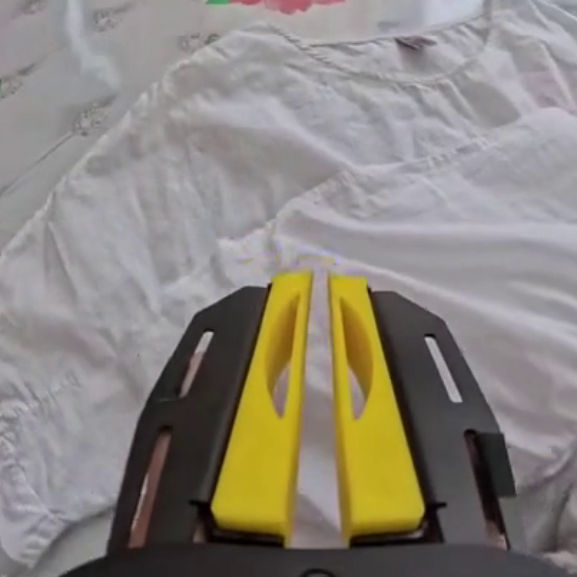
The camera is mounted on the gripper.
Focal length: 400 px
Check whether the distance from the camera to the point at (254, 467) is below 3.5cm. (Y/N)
N
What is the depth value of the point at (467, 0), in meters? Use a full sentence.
From the lens, the point at (467, 0) is about 0.423m away.
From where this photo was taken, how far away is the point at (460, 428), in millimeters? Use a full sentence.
The camera sees the point at (460, 428) at a depth of 73mm.
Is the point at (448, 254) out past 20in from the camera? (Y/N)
N
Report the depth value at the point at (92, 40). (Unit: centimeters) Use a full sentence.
The estimated depth of the point at (92, 40) from the camera is 38.9cm.
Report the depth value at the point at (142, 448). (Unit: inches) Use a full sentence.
From where the picture was taken, the point at (142, 448) is about 2.9in away.
